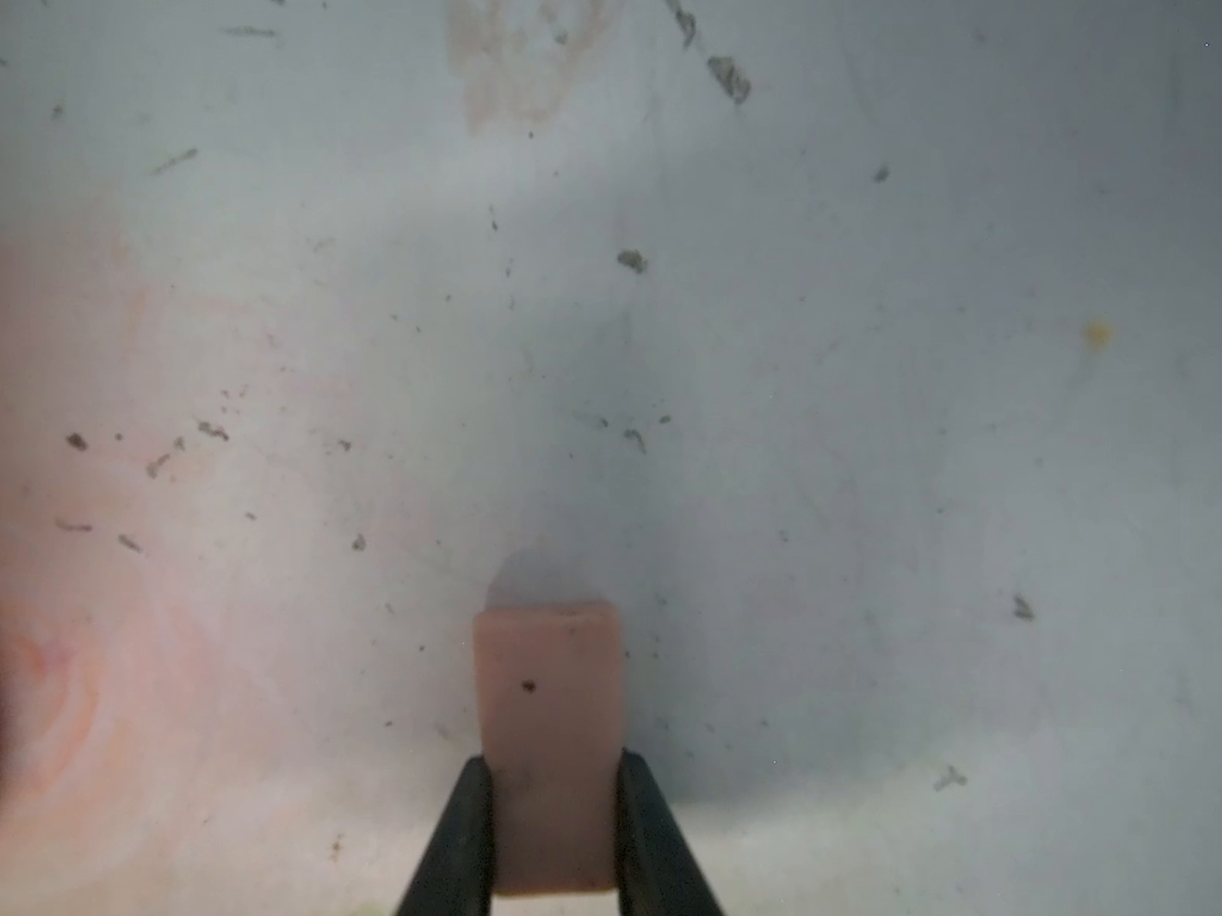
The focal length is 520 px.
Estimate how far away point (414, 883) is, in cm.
6.6
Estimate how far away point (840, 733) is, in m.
0.097
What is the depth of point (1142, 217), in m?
0.089
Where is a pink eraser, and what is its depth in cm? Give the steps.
Pixel: (547, 654)
Edge pixels: (483, 753), (622, 745)
Size in the image = sqrt((622 - 483)**2 + (753 - 745)**2) = 139 px
Actual size ~ 2.3 cm
Distance = focal length * actual size / size in the image = 520 * 2.3 / 139 = 8.6 cm
